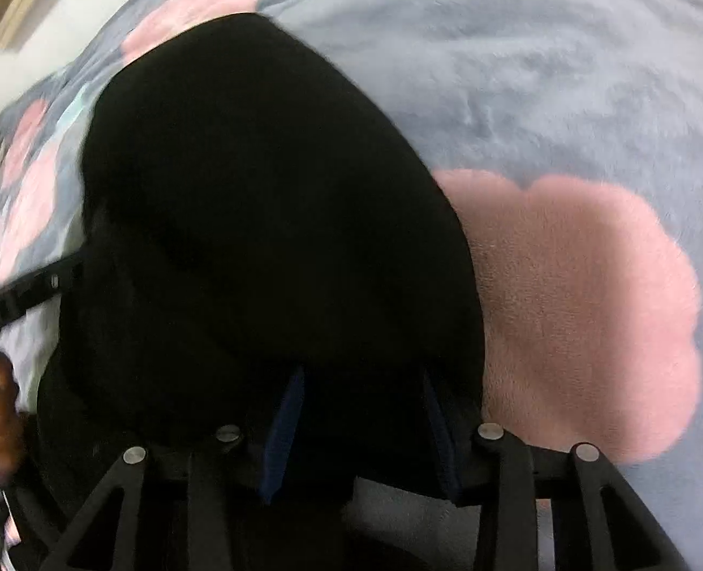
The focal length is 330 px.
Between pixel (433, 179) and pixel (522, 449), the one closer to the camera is pixel (522, 449).
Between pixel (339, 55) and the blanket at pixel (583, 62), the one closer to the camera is the blanket at pixel (583, 62).
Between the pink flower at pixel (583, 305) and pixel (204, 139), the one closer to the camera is the pink flower at pixel (583, 305).
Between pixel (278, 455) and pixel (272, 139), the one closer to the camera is pixel (278, 455).
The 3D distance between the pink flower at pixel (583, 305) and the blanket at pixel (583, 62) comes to 139 mm.
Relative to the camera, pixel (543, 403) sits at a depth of 97 mm.
